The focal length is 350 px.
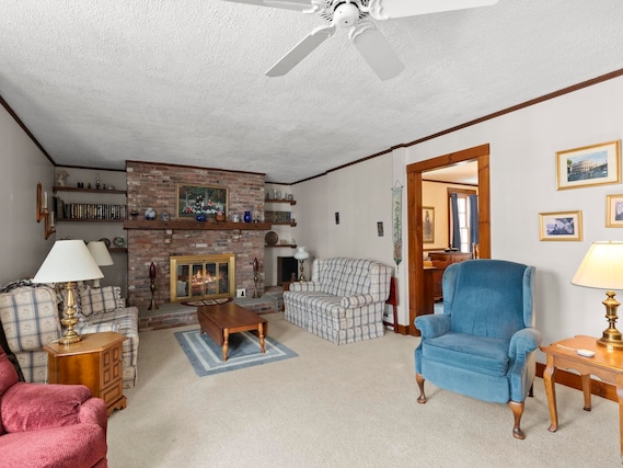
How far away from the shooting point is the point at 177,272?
5.79 metres

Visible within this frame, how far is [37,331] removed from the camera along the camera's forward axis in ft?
8.94

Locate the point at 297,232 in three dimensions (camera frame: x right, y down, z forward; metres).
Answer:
(-0.32, -0.02, 7.47)

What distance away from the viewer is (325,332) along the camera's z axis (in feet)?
14.6

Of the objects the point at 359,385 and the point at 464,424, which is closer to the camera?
the point at 464,424

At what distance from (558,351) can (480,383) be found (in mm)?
553

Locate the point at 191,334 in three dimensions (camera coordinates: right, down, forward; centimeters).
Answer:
(-164, 137, 465)

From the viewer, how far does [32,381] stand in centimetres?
277

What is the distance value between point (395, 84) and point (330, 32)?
1.33 m

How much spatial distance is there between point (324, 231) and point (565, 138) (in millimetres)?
4010

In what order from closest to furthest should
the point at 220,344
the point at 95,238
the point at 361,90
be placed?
the point at 361,90 → the point at 220,344 → the point at 95,238

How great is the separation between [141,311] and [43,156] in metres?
2.58

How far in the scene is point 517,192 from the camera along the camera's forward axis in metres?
3.44

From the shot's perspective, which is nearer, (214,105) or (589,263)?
(589,263)

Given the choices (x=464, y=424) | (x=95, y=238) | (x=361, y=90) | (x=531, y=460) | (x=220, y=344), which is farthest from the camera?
(x=95, y=238)

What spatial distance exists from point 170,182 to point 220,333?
3120mm

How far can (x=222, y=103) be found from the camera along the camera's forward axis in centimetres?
315

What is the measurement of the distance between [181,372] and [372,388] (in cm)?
184

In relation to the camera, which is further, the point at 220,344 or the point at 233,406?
the point at 220,344

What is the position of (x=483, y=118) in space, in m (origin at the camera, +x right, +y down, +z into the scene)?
(1.80, -1.21, 3.69)

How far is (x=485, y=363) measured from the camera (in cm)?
239

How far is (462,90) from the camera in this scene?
117 inches

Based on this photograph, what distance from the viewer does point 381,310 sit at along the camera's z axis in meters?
4.65
